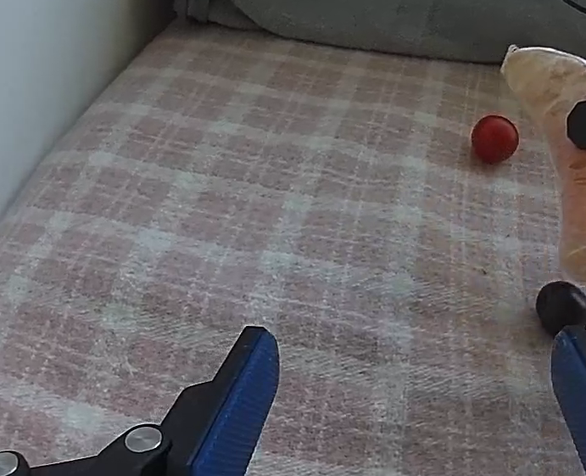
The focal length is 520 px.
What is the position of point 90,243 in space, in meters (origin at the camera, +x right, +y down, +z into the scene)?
(-0.084, 0.004, 0.205)

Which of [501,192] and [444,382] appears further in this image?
[501,192]

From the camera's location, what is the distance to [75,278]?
0.632ft

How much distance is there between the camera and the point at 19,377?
16.5 centimetres

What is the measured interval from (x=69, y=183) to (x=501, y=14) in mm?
274

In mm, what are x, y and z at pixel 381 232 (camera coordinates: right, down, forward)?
(37, -2, 218)

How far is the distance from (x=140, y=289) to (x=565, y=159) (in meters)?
0.167

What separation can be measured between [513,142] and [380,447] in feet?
0.565

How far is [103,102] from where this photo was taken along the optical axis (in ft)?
0.885

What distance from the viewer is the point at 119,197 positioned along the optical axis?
0.736 feet

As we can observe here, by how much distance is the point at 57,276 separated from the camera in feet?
0.635

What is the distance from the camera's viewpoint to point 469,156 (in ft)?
0.847

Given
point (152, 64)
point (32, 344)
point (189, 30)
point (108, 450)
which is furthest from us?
point (189, 30)

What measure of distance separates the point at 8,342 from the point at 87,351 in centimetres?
3.5

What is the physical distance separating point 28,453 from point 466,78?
30.7 cm

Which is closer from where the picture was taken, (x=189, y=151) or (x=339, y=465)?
(x=339, y=465)

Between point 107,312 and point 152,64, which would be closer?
point 107,312

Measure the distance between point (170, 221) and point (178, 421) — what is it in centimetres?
13.6

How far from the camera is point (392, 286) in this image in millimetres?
199

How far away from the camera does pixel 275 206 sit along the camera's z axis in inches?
8.85

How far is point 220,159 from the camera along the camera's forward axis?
9.62 inches

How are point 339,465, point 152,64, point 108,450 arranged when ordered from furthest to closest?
point 152,64, point 339,465, point 108,450

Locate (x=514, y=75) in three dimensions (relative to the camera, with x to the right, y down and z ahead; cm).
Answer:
(9.4, -7.0, 20.2)
